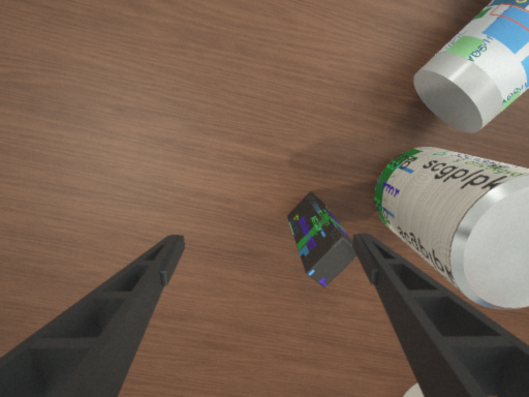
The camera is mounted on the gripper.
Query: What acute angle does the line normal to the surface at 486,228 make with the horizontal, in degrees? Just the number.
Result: 90
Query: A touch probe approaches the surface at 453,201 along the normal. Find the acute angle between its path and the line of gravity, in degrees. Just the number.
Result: 90
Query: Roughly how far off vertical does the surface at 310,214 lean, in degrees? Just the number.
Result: 0
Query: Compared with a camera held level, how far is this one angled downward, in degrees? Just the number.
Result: 74
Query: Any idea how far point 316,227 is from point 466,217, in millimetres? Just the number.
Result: 80
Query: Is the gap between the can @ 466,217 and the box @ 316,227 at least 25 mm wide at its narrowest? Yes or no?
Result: yes
